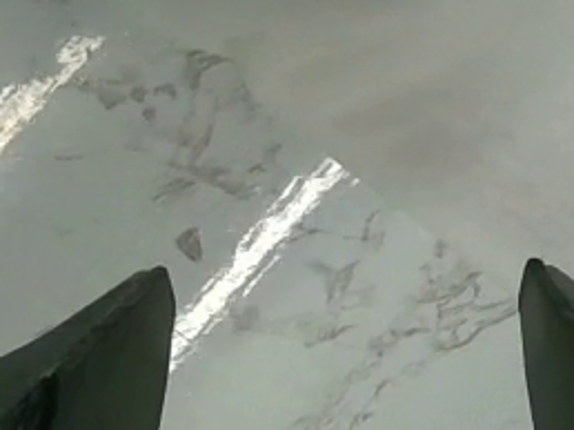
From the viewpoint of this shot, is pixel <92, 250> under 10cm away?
no

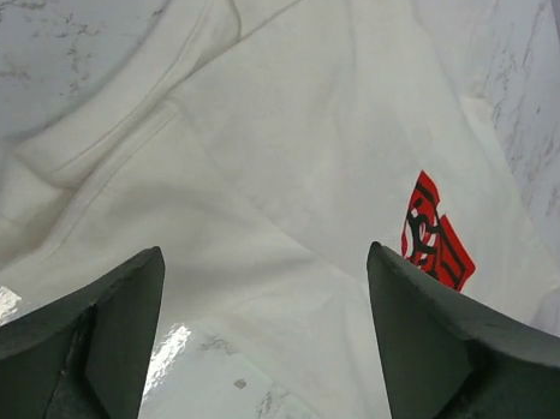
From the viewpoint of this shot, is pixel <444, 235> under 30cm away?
no

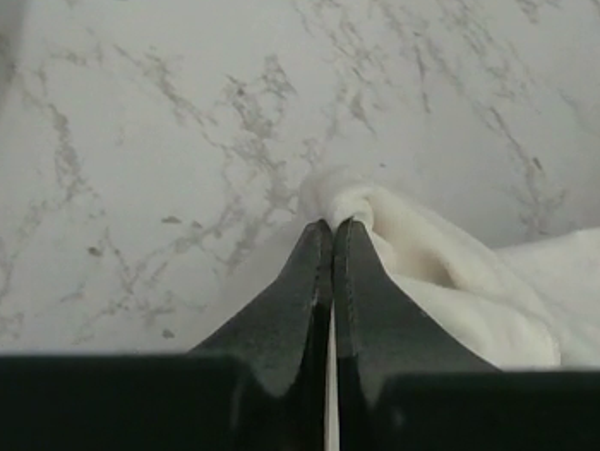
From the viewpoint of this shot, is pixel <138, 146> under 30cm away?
no

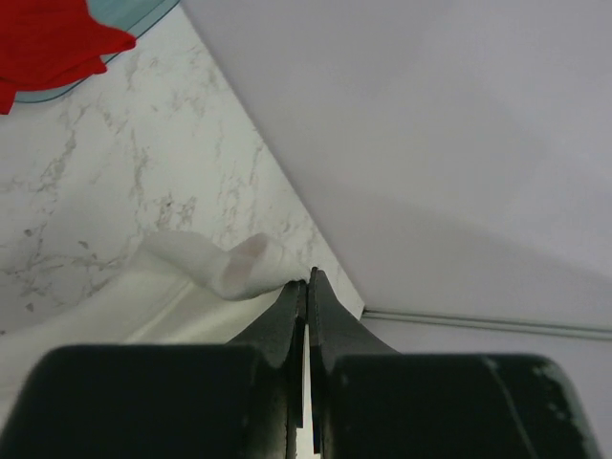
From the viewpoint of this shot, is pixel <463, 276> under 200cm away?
yes

